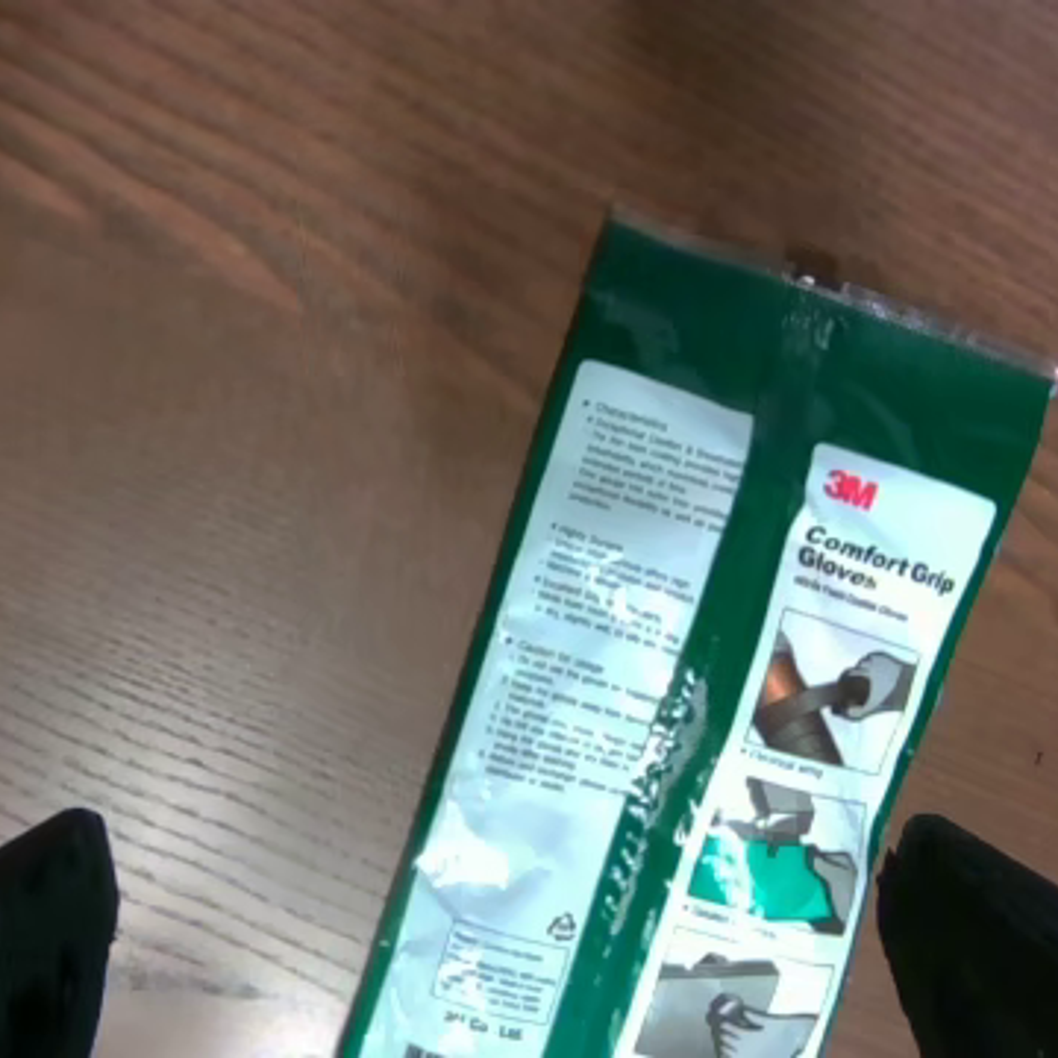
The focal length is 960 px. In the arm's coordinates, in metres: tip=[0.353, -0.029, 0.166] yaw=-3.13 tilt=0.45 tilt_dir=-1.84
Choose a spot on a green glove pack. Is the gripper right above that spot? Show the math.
Green glove pack: pixel (783, 451)
Spot straight below the gripper: (406, 636)
Offset right in the picture ≈ 0.103 m
Offset up in the picture ≈ 0.053 m
Picture right, in the arm's axes = (cos(yaw), sin(yaw)) = (cos(-3.13), sin(-3.13)) = (-1.000, -0.012)
Picture up, in the arm's axes = (-sin(yaw), cos(yaw)) = (0.012, -1.000)
Move = offset right · picture right + offset up · picture up = 0.103 · (-1.000, -0.012) + 0.053 · (0.012, -1.000) = (-0.102, -0.054) m
Target = tip + move = (0.353, -0.029) + (-0.102, -0.054) = (0.251, -0.083) m
Length of the move = √((-0.102)² + (-0.054)²) = 0.115 m
Lined up (within 0.02 m)? 0.115 ≥ 0.02, so no
